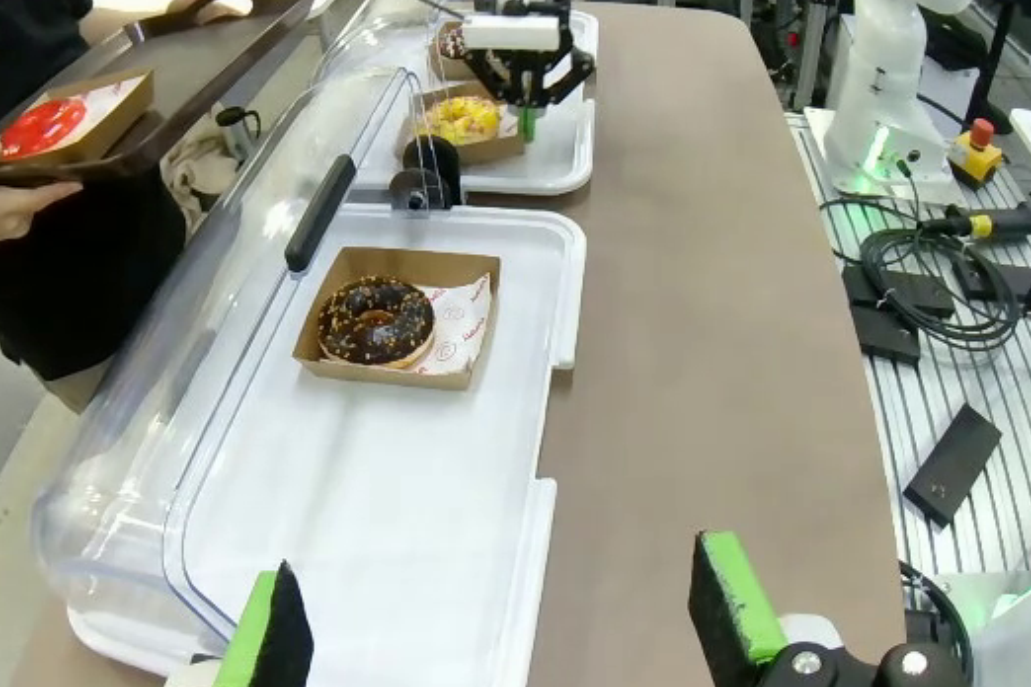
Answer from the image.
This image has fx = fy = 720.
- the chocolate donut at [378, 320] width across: 91 mm
